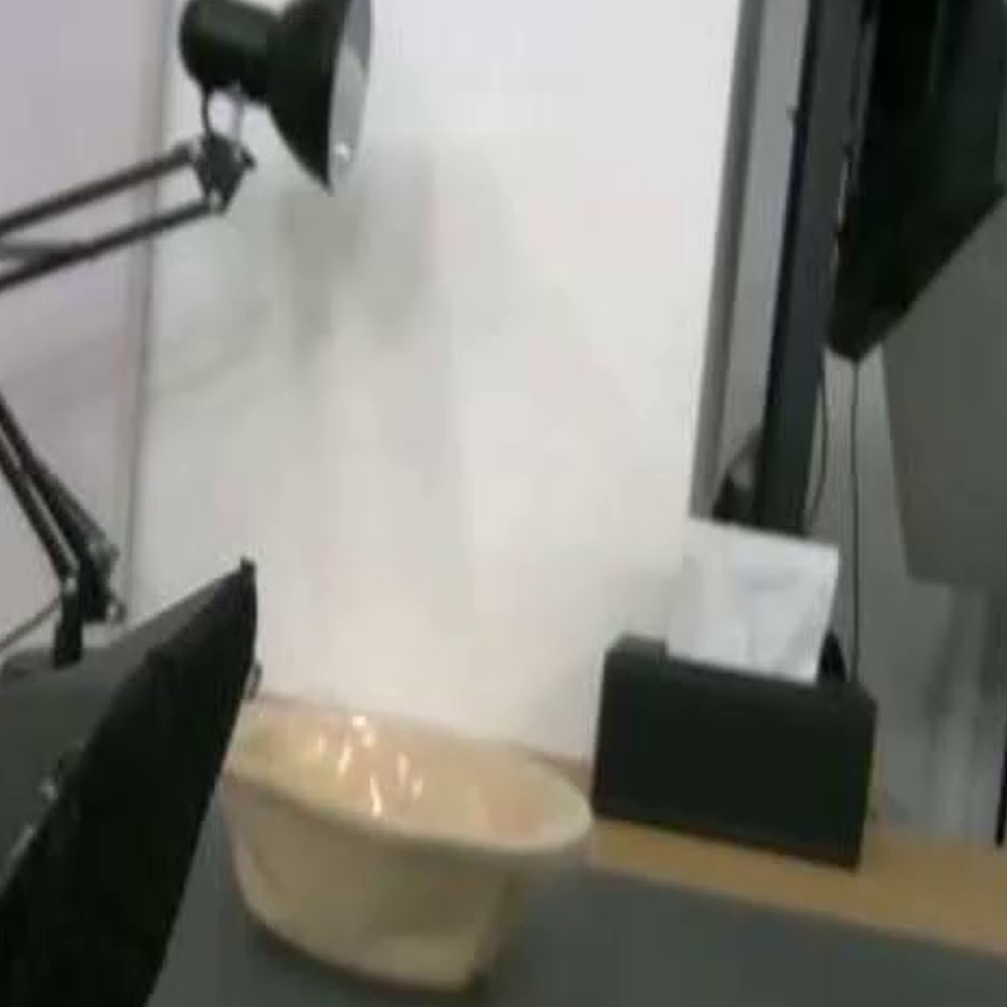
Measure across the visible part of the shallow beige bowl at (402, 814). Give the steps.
True span ≈ 13.0 cm
Edges: (362, 978), (425, 726)
Span in the image = √((425 − 362)² + (978 − 726)²) = 260 px
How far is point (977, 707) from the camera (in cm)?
302.8
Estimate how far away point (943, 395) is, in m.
2.043
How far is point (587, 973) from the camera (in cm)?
52.2
